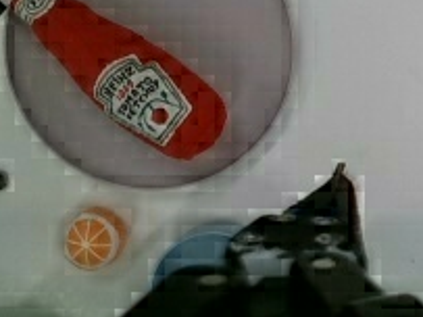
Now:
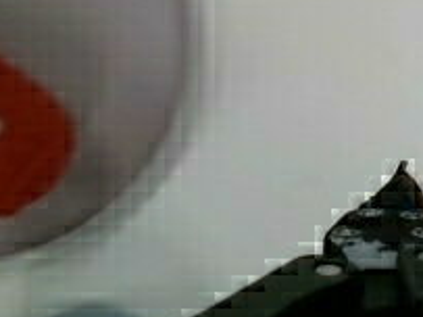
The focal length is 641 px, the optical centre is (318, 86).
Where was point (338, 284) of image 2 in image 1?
on the gripper
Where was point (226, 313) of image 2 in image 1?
on the gripper
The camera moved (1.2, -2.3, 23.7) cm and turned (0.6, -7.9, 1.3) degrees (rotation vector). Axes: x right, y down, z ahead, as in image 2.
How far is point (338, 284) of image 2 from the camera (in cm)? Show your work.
In image 1: it moves with the camera, so can't triangulate
Depth ≈ 10.5 cm
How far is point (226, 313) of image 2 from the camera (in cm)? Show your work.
In image 1: it moves with the camera, so can't triangulate
Depth ≈ 9.1 cm
